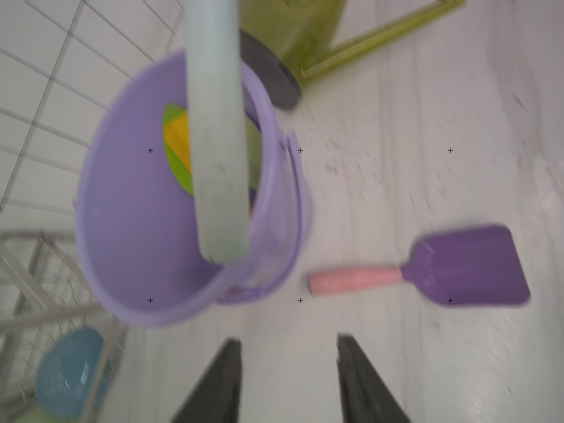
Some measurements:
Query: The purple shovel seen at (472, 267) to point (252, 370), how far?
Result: 275 mm
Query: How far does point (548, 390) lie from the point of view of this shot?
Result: 208 mm
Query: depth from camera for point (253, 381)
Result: 303 mm
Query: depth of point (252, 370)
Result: 305 mm
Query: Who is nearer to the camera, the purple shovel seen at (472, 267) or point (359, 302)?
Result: the purple shovel seen at (472, 267)
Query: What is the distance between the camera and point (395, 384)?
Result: 248 mm
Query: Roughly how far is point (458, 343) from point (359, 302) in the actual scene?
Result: 97 mm
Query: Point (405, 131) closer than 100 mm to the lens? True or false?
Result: false
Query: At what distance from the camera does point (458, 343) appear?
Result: 236 mm
